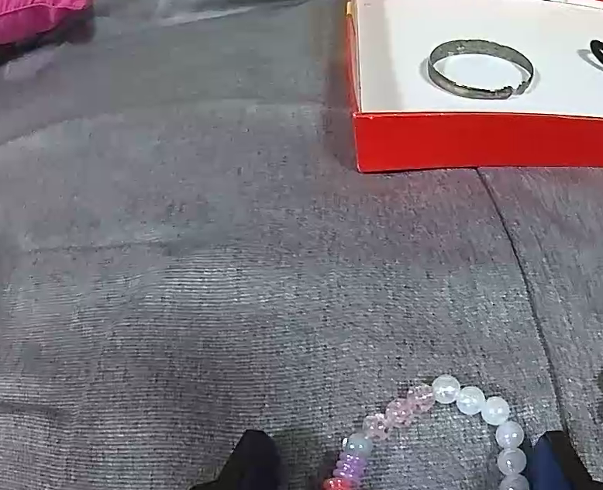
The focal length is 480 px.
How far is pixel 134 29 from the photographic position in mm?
433

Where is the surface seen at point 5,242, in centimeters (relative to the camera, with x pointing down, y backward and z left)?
(-0.7, -19.8, 14.5)

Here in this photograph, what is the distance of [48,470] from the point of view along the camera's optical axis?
122mm

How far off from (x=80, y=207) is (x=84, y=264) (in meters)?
0.04

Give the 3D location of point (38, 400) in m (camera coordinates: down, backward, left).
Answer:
(0.047, -0.139, 0.092)

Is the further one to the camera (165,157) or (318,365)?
(165,157)

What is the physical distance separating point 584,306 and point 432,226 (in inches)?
2.45

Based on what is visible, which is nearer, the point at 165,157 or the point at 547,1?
the point at 165,157

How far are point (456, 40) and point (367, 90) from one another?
0.07m

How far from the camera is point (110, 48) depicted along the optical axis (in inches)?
15.54

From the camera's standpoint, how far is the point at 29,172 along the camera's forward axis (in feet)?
0.78

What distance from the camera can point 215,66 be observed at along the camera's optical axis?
301mm

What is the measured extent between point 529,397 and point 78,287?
0.529 ft

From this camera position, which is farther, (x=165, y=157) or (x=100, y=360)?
(x=165, y=157)

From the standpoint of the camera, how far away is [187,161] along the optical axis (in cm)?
21.9

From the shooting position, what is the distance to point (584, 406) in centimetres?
11.3

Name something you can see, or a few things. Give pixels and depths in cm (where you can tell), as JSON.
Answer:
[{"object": "grey-covered bed", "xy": [170, 266], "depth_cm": 16.9}, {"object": "silver bangle", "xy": [481, 70]}, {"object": "shallow red box", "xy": [565, 146], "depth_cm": 18.4}, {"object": "pastel bead bracelet", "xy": [433, 479]}]

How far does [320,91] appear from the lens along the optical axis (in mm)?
257
